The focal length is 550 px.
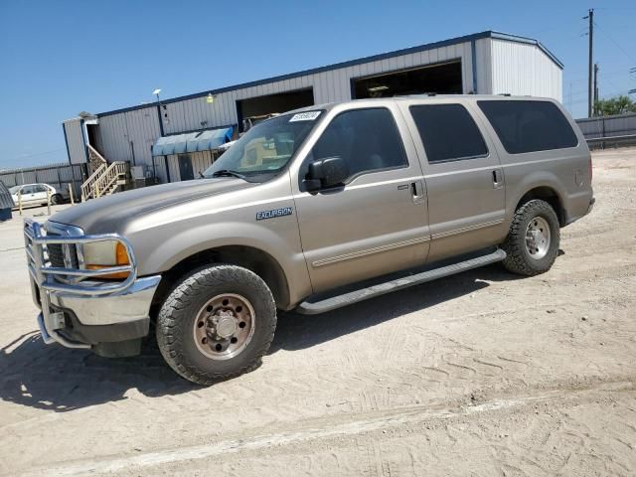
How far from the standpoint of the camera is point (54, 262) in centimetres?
394

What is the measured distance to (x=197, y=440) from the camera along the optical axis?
3.26 metres

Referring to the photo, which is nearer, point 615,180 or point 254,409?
point 254,409

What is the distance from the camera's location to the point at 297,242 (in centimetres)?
423

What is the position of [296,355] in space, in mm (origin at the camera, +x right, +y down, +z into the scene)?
(-175, 956, 4484)

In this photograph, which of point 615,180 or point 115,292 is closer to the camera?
point 115,292

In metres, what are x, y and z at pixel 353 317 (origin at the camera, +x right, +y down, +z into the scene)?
(0.34, 0.76, 5.29)

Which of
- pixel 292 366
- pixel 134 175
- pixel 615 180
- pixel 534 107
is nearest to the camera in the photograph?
pixel 292 366

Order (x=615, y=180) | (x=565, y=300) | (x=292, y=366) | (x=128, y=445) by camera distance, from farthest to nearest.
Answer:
1. (x=615, y=180)
2. (x=565, y=300)
3. (x=292, y=366)
4. (x=128, y=445)

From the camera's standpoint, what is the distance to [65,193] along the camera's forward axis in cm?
3403

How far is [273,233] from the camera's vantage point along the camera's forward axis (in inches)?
162

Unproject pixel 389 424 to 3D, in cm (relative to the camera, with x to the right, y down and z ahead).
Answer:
(42, 110, 324)

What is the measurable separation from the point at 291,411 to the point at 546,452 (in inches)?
59.5

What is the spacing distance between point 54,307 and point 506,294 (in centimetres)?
419

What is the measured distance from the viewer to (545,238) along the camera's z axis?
626 cm

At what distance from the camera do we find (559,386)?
3.55 m

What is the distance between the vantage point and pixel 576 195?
6.48 metres

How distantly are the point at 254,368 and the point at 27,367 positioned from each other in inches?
80.4

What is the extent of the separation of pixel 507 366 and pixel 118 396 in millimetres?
2812

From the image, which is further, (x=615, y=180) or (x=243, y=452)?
(x=615, y=180)

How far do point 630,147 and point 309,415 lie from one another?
32139 mm

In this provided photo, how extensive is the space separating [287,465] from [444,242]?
2873 millimetres

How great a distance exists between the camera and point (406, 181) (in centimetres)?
483
